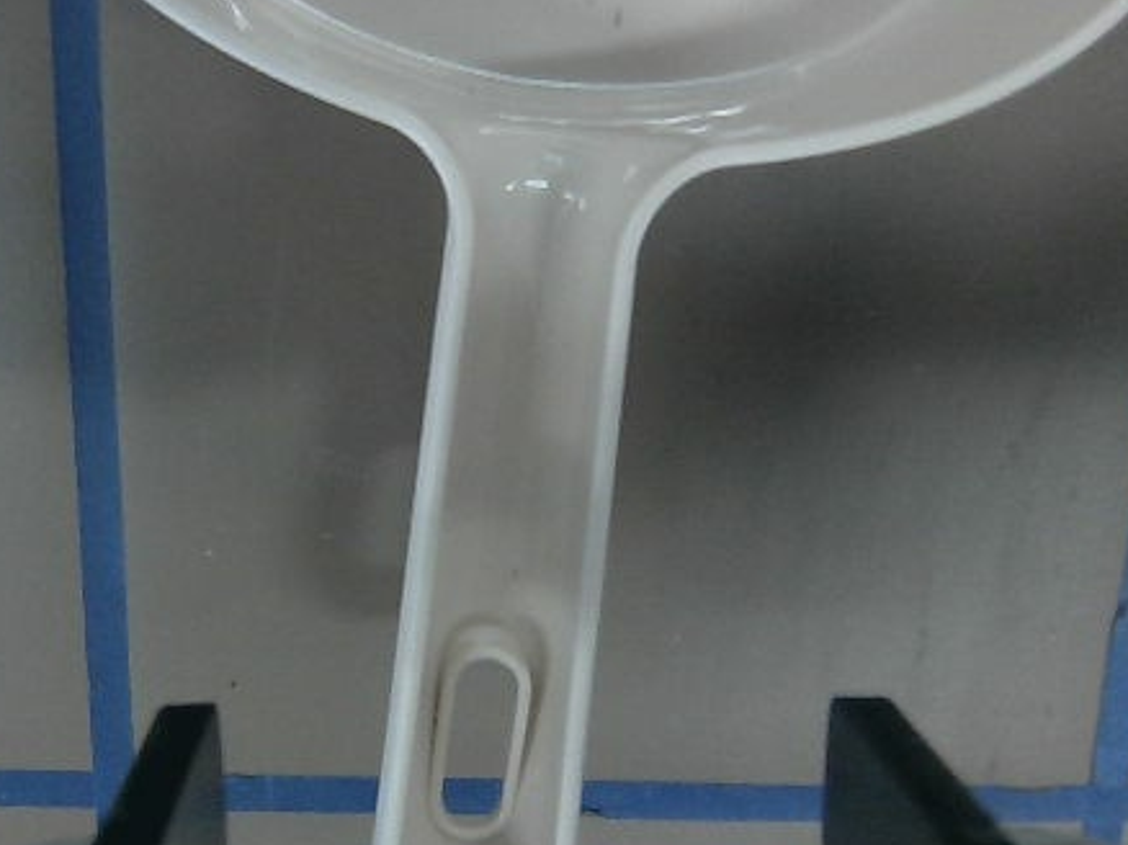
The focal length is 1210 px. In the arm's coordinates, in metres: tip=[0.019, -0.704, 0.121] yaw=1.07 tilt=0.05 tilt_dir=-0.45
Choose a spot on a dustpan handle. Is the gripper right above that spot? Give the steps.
Dustpan handle: at (495, 601)
Spot straight below the gripper: (513, 618)
Error right in the picture: about -0.003 m
Error up in the picture: about 0.003 m
Picture right, in the arm's axes = (cos(yaw), sin(yaw)) = (cos(1.07), sin(1.07)) = (0.480, 0.877)
Picture up, in the arm's axes = (-sin(yaw), cos(yaw)) = (-0.877, 0.480)
Move = error right * picture right + error up * picture up = -0.003 * (0.480, 0.877) + 0.003 * (-0.877, 0.480) = (-0.004, -0.001) m
New position = tip + move = (0.019, -0.704) + (-0.004, -0.001) = (0.015, -0.705) m
Distance to move = sqrt((-0.004)^2 + (-0.001)^2) = 0.004 m
Lined up (within 0.02 m)? 0.004 < 0.02, so yes
